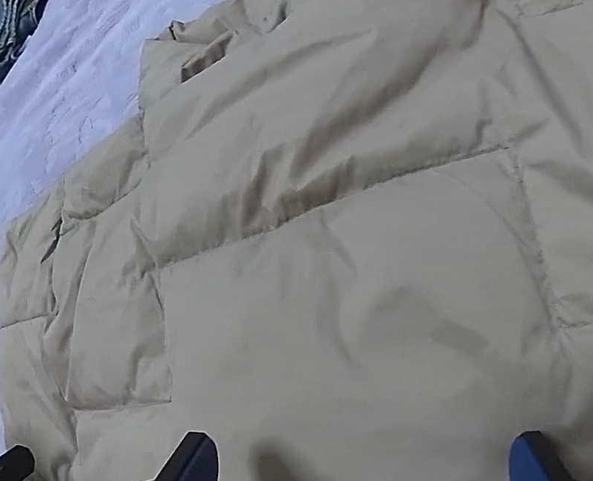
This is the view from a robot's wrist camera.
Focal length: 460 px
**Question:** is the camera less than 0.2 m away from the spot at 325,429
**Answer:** Yes.

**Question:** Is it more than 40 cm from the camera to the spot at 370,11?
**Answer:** No.

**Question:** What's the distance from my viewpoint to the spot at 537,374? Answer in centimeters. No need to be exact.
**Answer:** 10 cm from the camera.

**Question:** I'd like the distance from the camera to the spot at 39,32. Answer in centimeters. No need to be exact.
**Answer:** About 52 cm.

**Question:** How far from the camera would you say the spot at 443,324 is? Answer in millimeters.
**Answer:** Roughly 116 mm.

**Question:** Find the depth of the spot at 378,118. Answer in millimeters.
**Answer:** Somewhere near 136 mm.

